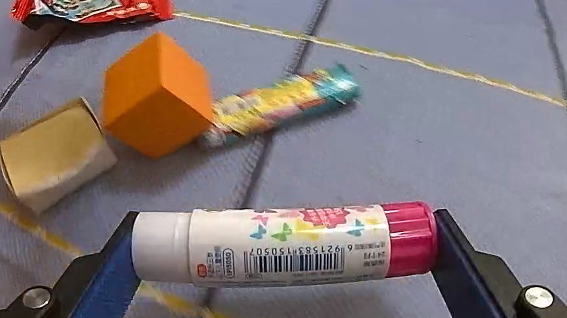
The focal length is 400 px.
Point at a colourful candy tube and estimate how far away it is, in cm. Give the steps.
Location: (284, 101)
Edge pixels: (210, 126), (355, 81)
Span in pixels = sqrt((355 - 210)^2 + (126 - 81)^2) = 152 px
Real span ≈ 7.2 cm
Distance from the camera = focal length * real span / span in pixels = 400 * 7.2 / 152 = 18.9 cm
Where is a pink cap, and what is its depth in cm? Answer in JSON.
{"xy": [412, 239], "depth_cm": 10.0}
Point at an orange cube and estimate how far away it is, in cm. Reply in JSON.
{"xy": [156, 104], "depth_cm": 14.7}
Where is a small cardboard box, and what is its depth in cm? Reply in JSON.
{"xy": [53, 156], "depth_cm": 15.6}
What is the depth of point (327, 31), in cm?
23.4
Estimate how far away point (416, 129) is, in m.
0.19
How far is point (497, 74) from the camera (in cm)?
21.1
